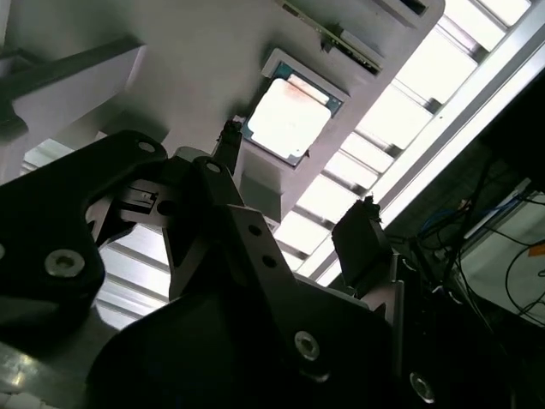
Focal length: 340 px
> Which is further off, the spot at (200, 64) or the spot at (388, 171)?
The spot at (388, 171)
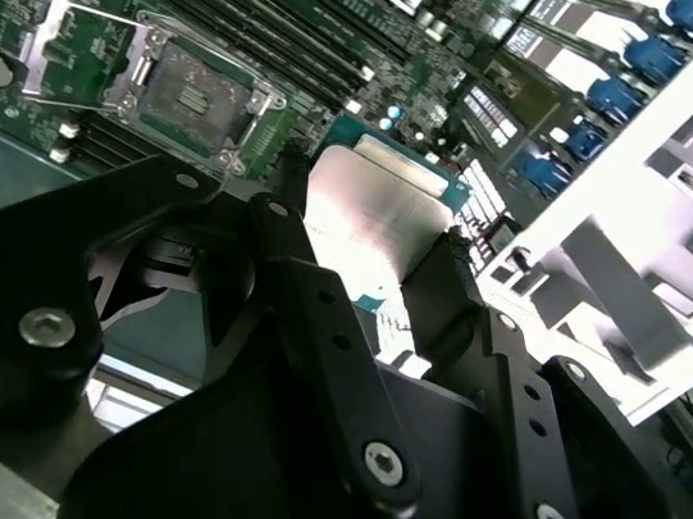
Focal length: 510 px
> Which is further off, the spot at (272, 73) or the spot at (507, 94)?
The spot at (272, 73)
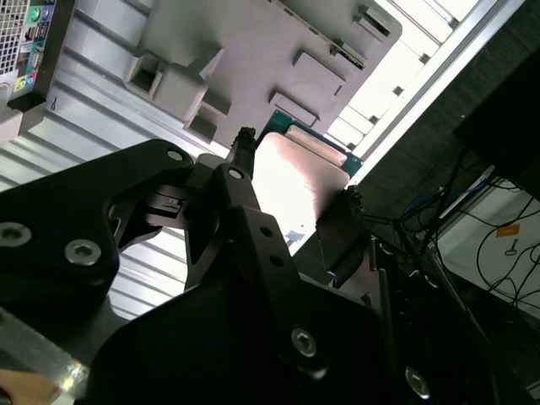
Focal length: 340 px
> Which is further off, the spot at (504, 93) or the spot at (443, 225)?
The spot at (443, 225)
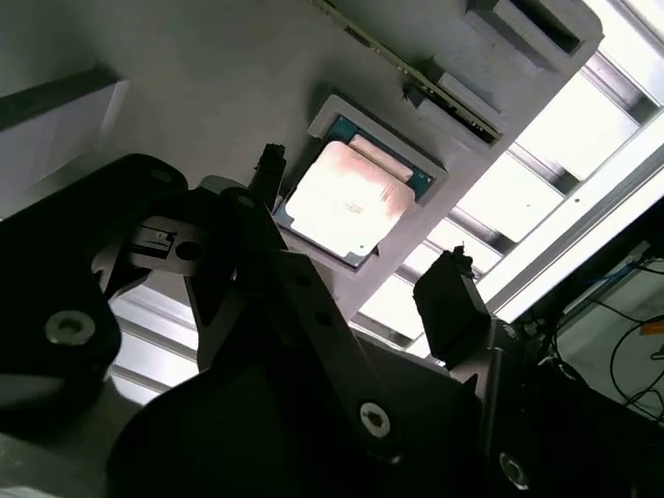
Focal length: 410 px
> Which is further off, the spot at (632, 304) or the spot at (398, 462)?
The spot at (632, 304)
